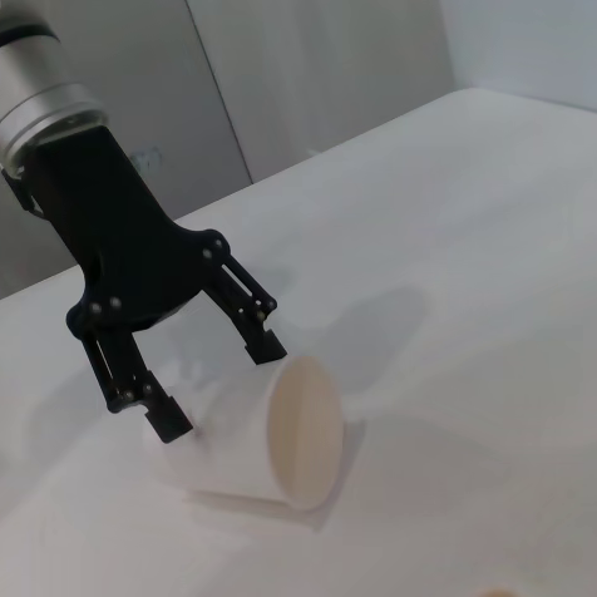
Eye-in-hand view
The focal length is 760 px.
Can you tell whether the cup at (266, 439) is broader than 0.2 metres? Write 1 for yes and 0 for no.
0
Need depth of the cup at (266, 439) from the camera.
Approximately 33.8 centimetres.
